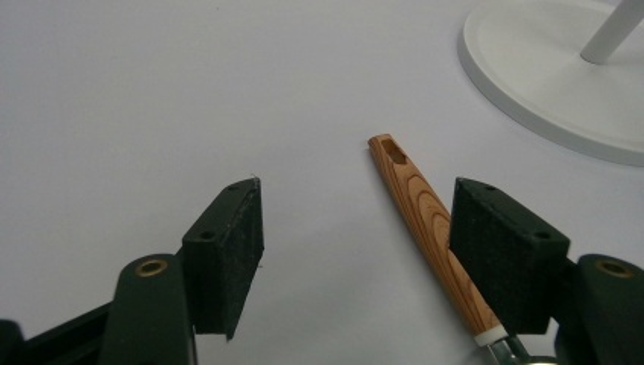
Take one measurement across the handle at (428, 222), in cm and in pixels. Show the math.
Real size ≈ 11.9 cm
Edges: (382, 134), (491, 341)
Size in the image = √((491 - 382)² + (341 - 134)²) = 234 px
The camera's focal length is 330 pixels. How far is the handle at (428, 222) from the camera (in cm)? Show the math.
Depth = focal length · real size / size in the image = 330 · 11.9 / 234 = 16.8 cm
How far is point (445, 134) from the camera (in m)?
0.219
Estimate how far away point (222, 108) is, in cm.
22.2
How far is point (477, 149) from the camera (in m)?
0.213
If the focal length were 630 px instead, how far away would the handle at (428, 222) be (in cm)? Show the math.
Depth = focal length · real size / size in the image = 630 · 11.9 / 234 = 32.0 cm
